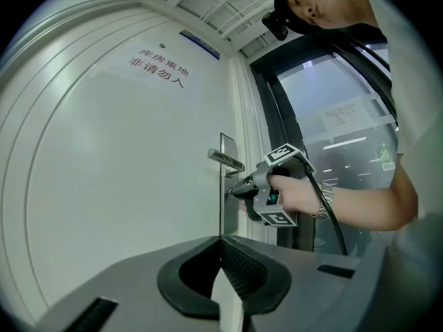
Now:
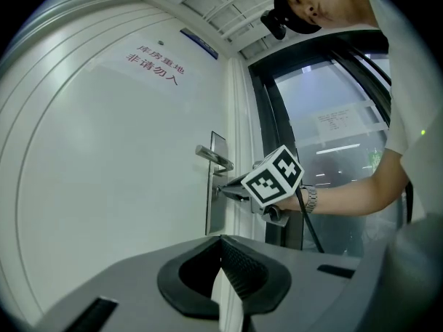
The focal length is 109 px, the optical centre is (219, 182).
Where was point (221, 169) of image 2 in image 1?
[232, 171]
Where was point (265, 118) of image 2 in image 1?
[271, 116]
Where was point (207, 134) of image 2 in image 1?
[216, 136]
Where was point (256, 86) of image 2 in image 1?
[259, 83]
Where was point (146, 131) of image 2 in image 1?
[155, 136]
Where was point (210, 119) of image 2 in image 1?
[218, 120]
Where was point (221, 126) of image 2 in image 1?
[229, 126]
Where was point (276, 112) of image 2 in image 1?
[282, 110]
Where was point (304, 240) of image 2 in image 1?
[315, 238]
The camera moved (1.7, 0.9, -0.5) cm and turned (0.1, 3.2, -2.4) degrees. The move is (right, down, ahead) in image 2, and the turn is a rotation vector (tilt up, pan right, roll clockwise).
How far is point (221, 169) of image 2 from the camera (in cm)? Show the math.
Match in image 1: (232, 171)
Lens distortion: small
Corrected for the turn = (232, 171) rotated by (-0.1, -3.2, 2.4) degrees = (226, 172)
Disparity in x = 226 - 221 = 5 px, too small to triangulate
Depth ≈ 33.3 cm
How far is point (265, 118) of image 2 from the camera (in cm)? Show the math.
Match in image 1: (271, 116)
Lens distortion: too large to triangulate
Depth ≈ 67.1 cm
